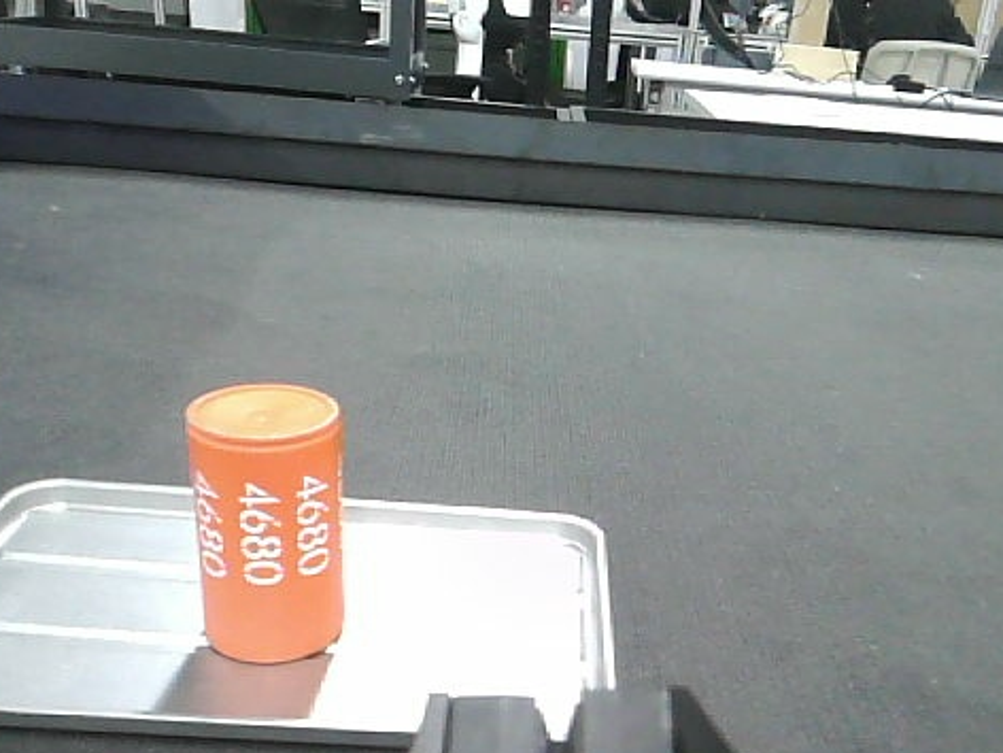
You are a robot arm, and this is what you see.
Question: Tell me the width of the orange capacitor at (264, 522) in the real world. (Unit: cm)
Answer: 4.4

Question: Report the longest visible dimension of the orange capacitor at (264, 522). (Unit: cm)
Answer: 9.0

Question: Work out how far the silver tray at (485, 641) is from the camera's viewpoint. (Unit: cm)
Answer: 36.1

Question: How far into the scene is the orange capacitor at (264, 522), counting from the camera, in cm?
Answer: 32.2

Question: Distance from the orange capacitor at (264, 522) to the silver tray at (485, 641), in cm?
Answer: 8.7

